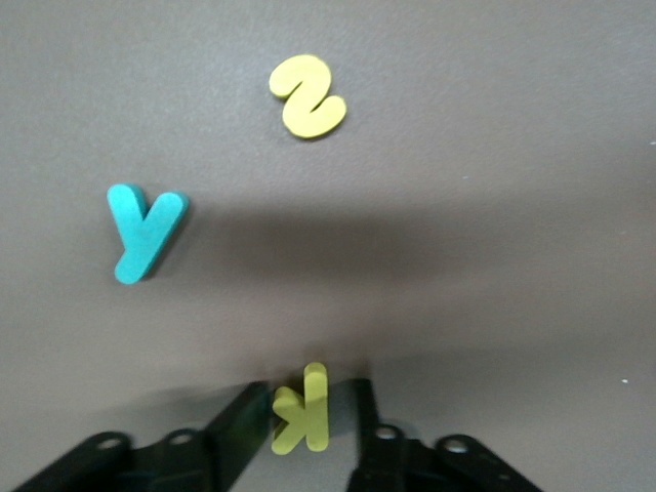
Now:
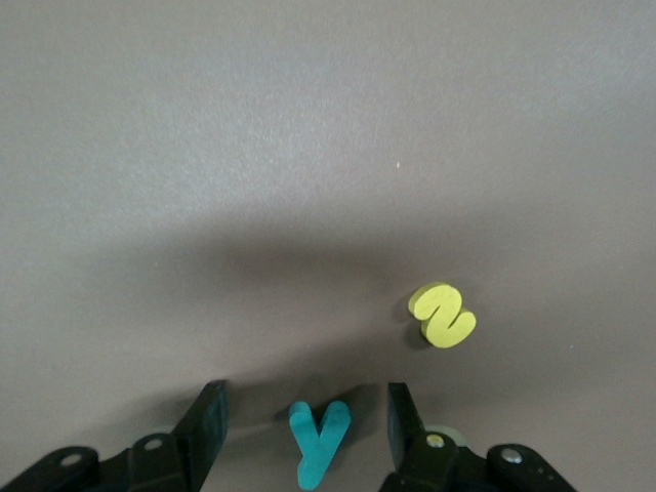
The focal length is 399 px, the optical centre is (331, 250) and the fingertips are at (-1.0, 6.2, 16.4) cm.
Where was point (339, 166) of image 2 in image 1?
out of view
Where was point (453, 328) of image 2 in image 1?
[318, 113]
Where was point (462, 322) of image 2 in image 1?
[329, 107]
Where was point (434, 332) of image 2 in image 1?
[293, 115]
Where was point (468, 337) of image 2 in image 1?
[337, 130]
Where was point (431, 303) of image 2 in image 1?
[291, 77]
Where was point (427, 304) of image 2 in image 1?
[287, 78]
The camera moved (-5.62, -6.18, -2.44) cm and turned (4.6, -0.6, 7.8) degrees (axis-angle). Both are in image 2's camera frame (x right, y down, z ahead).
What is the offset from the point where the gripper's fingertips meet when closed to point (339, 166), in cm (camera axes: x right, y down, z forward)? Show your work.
In image 1: out of view, so can't triangulate
Depth by eye ≈ 14.6 cm
Right of the camera = (x - centre x) · depth / focal length = (339 - 331) · 14.6 / 399 = 0.3 cm
Down from the camera = (y - centre y) · depth / focal length = (166 - 250) · 14.6 / 399 = -3.1 cm
From the fingertips = (right, down, depth) - fingertips = (0.3, -3.1, 14.6) - (-1.0, 6.2, 16.4) = (1.3, -9.3, -1.8) cm
Would the fingertips close on that exact spot? no
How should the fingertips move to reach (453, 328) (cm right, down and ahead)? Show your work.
In image 1: (318, 113)
Lens distortion: small
Without the rotation = (318, 113) rotated by (-4.6, 0.6, -7.8) degrees = (307, 151)
Parallax in y = 151 - 328 = -177 px
Pixels from centre = 151 - 250 = -99 px
Depth = (focal length · move down - pixels from centre · move ahead) / parallax = (399 · (-6.18) - (-99) · (-2.44)) / (-177) = (-2465.82 - 241.56) / (-177) = -2707.38 / (-177) = 15.3 cm
Right of the camera = (x - centre x) · depth / focal length = (453 - 331) · 15.3 / 399 = 4.7 cm
Down from the camera = (y - centre y) · depth / focal length = (328 - 250) · 15.3 / 399 = 3.0 cm
From the fingertips = (right, down, depth) - fingertips = (4.7, 3.0, 15.3) - (-1.0, 6.2, 16.4) = (5.7, -3.2, -1.1) cm
Would the fingertips close on that exact spot? no
